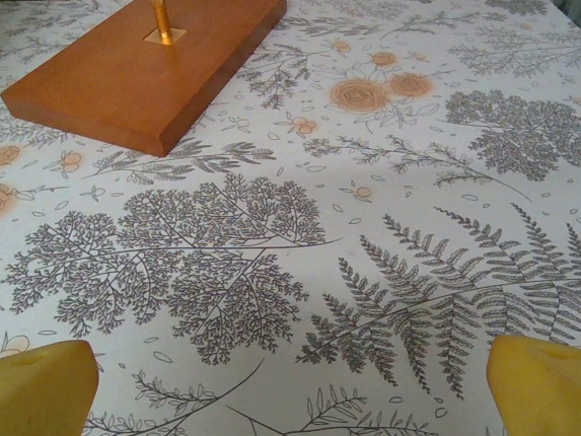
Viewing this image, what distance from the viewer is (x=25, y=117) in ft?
0.841

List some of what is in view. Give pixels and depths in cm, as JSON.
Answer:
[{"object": "board", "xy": [148, 61], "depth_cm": 27.4}]

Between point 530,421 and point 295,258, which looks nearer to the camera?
point 530,421

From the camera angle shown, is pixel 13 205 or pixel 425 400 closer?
pixel 425 400

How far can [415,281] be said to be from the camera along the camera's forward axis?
0.615 feet

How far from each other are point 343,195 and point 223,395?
11.9 centimetres

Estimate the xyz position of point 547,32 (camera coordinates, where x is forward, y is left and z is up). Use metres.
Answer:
(0.341, -0.225, 0.163)

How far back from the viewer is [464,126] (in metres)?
0.260

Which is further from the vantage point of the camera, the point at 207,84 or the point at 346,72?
the point at 346,72

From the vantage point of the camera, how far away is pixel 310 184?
22.6 centimetres

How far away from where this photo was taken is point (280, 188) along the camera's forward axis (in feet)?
0.735

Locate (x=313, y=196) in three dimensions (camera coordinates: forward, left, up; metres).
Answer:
(0.220, -0.013, 0.012)

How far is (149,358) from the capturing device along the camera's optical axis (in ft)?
0.538

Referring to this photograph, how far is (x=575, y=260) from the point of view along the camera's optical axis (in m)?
0.196

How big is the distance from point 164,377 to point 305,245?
0.087 meters

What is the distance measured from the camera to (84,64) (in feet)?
0.890

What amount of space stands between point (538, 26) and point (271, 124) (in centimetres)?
27.4
